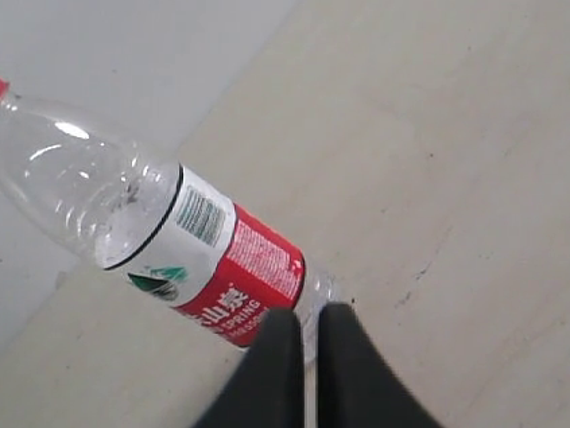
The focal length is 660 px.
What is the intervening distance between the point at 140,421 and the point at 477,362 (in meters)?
0.264

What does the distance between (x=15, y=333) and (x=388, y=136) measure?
49.8 cm

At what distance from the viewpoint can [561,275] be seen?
0.945 feet

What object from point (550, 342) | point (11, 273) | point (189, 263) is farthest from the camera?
point (11, 273)

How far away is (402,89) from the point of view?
454 mm

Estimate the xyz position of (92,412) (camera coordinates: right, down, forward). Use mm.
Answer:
(-147, 151, 525)

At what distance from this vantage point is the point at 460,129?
15.23 inches

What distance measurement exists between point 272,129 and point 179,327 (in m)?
0.181

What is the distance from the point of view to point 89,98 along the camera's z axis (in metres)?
0.642

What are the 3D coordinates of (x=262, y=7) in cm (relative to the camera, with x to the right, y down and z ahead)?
(-2.3, -20.7, 65.6)

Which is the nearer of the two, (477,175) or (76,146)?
(76,146)

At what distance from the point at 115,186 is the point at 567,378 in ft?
0.677

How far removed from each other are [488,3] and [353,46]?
5.16 inches

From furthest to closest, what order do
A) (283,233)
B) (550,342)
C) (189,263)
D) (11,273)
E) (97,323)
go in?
(11,273)
(97,323)
(283,233)
(189,263)
(550,342)

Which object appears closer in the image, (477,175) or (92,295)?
(477,175)

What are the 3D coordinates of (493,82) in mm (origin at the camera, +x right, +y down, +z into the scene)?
(124, -78, 388)

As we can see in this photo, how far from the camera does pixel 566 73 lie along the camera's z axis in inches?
13.76

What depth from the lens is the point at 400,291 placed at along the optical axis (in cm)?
35.4

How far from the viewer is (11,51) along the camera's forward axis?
599 millimetres

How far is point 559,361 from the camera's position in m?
0.269

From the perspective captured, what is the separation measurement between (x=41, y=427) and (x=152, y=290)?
12.54 inches

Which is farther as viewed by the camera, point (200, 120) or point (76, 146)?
point (200, 120)

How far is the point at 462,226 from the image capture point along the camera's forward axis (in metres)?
0.346
